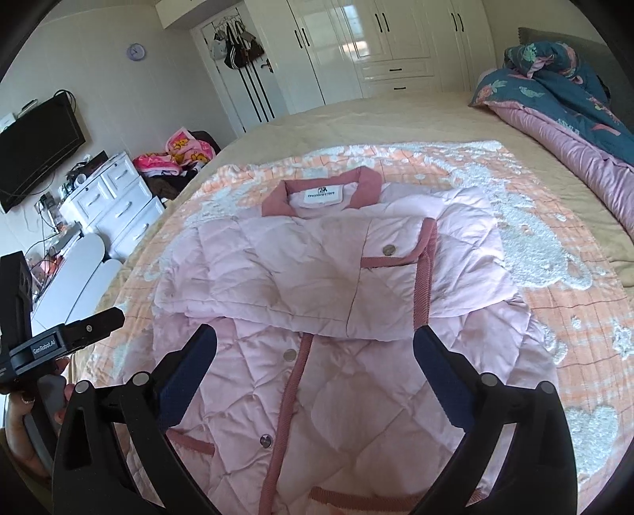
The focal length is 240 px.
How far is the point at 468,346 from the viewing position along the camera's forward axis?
0.630ft

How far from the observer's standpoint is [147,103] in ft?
5.048

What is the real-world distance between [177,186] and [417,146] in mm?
1571

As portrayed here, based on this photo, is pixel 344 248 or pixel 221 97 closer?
pixel 344 248

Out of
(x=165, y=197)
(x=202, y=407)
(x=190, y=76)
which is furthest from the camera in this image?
(x=190, y=76)

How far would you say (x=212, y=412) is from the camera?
0.691 ft

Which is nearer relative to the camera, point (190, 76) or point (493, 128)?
point (493, 128)

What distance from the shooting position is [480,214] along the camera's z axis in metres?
0.262

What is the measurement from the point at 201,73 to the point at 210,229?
128.98 inches

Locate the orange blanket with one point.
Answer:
(563, 317)

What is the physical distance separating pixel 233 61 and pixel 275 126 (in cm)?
207.5

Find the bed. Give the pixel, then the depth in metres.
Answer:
(396, 119), 0.827 metres

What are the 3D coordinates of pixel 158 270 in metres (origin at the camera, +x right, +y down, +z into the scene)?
(-0.378, 0.025, 0.498)

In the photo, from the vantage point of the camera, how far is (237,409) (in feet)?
0.692

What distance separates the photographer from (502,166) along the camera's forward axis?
41.7 centimetres

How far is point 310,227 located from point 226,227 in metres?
0.159

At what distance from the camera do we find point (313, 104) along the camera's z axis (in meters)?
2.204

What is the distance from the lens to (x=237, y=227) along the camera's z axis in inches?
14.75

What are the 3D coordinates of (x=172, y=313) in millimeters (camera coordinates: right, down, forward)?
(-232, 87, 340)
